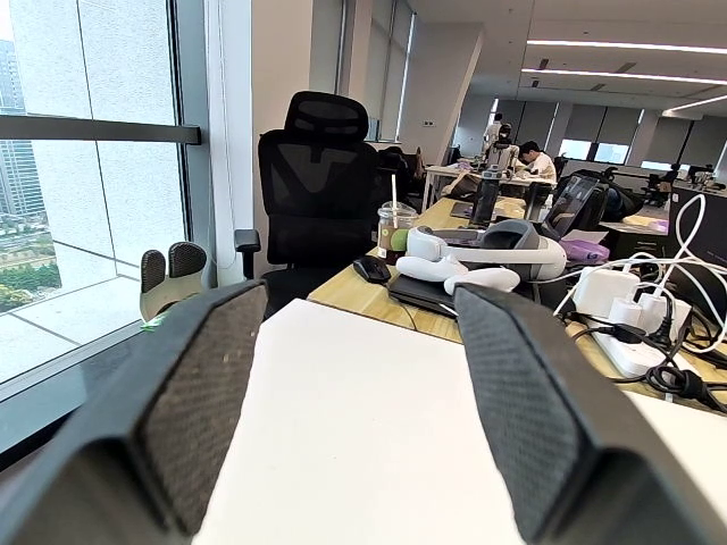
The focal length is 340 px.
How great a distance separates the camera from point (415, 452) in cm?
31.3

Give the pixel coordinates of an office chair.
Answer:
[324,170]

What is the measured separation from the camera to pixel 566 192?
1011 millimetres

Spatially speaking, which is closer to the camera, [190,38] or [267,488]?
[267,488]

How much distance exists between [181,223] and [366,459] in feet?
5.63

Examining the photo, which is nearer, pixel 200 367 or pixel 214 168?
pixel 200 367

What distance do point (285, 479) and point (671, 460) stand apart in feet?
0.94

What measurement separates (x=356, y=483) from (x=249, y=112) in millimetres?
1474

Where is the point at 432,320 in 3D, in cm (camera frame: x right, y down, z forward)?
(11.7, 6.5, 56.6)

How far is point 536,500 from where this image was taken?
2.36 inches

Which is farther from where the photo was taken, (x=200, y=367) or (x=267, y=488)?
(x=267, y=488)

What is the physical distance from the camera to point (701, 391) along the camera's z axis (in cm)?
42.3

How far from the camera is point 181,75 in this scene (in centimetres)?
142.2

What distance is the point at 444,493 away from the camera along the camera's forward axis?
27.9cm

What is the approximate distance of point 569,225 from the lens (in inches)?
35.22

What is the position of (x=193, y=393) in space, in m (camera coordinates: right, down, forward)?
(-0.031, 0.021, 0.064)

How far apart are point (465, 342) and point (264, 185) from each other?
3.567 ft

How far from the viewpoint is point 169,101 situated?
1.47 m
